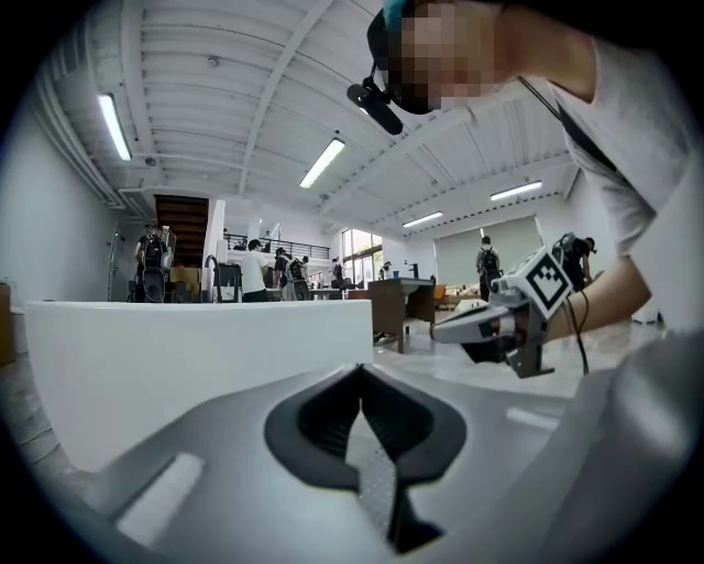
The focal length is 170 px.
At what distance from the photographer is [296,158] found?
7.471ft

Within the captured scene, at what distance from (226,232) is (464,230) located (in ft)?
27.672

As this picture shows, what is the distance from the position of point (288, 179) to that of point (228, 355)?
11.024 ft

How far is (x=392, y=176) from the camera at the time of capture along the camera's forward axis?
2.868m

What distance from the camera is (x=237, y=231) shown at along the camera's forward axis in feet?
18.796

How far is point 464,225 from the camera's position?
13.634ft

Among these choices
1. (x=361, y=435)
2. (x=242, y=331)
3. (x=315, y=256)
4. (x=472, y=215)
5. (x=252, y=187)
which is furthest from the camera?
(x=315, y=256)

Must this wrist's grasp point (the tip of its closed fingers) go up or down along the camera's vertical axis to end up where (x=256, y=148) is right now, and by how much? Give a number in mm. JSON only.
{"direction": "up", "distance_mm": 2068}

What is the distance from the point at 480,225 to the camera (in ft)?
12.845

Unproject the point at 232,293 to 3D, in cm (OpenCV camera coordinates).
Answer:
(-192.2, 19.7, 223.5)

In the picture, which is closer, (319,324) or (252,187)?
(319,324)

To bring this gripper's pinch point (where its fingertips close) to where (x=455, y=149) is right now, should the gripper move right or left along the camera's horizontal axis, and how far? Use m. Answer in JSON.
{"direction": "right", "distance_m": 1.588}

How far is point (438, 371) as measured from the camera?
104.3cm

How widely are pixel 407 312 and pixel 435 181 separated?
2736 millimetres

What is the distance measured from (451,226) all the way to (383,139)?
3.382 metres

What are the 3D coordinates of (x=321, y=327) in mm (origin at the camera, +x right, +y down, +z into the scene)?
(-125, 167, 576)

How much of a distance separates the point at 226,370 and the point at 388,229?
5.061 metres

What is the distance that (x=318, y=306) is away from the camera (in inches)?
22.78

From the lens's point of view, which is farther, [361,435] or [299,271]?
[299,271]

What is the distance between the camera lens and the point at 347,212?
4191 millimetres

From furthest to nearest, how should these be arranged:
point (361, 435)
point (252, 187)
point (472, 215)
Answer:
point (472, 215), point (252, 187), point (361, 435)

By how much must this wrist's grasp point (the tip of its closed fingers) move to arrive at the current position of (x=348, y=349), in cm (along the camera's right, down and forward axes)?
(-4.3, 22.4, 53.3)

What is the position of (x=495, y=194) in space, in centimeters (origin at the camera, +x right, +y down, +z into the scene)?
(282.3, -176.4, 259.9)

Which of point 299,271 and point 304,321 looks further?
point 299,271

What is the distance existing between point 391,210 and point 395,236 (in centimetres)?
99.6

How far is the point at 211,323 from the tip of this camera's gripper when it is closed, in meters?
0.471

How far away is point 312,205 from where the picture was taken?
12.318 ft
